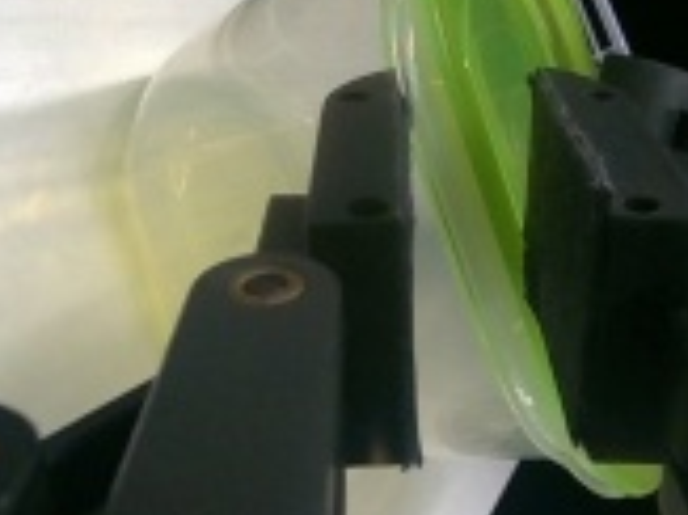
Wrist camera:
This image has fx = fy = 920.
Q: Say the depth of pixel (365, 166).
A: About 8.9 cm.
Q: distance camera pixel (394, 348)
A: About 8.3 cm from the camera.
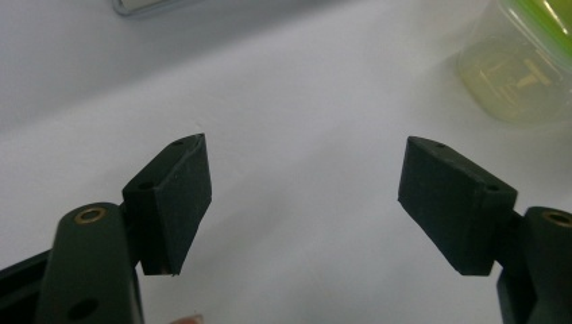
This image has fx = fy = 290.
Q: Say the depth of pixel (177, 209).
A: About 8.0 cm.
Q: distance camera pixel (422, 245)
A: About 14.7 cm from the camera.
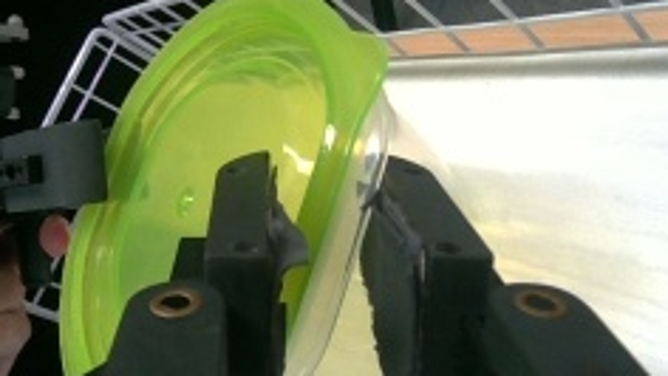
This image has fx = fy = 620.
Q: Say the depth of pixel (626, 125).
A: About 14.5 cm.
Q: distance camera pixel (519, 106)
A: About 16.5 cm from the camera.
